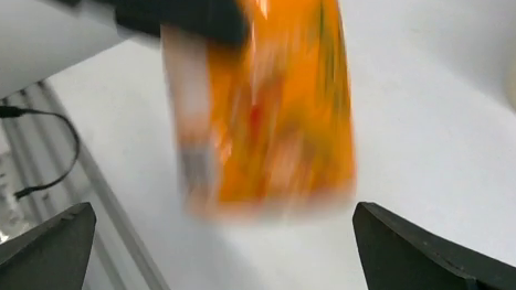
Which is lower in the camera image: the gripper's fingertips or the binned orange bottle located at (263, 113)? The gripper's fingertips.
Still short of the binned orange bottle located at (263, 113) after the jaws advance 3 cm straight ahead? No.
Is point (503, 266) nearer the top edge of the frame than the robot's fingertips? No.
